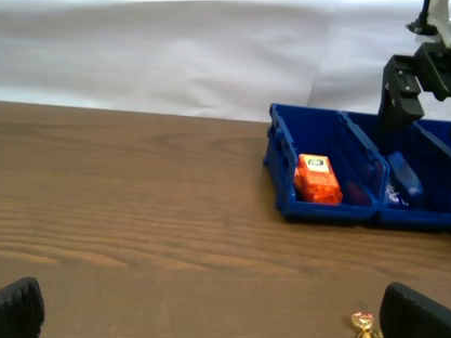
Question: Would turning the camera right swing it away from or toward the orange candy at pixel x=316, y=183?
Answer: toward

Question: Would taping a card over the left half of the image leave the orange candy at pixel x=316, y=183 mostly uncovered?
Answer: yes

